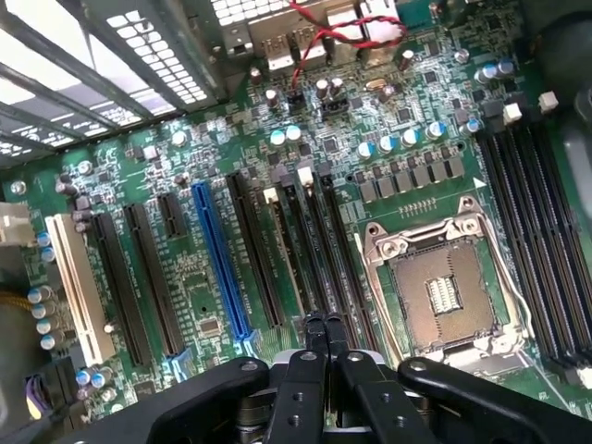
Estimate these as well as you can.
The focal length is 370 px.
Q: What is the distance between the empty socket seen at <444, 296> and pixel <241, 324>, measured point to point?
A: 11.6 centimetres
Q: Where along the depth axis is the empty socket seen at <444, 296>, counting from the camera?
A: 20.7 centimetres
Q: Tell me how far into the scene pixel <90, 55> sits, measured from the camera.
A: 13.4 centimetres
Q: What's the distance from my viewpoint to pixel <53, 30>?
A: 11.7 centimetres
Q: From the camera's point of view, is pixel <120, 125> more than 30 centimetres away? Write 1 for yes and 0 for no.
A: 0
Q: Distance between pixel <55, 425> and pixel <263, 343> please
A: 10.4 centimetres
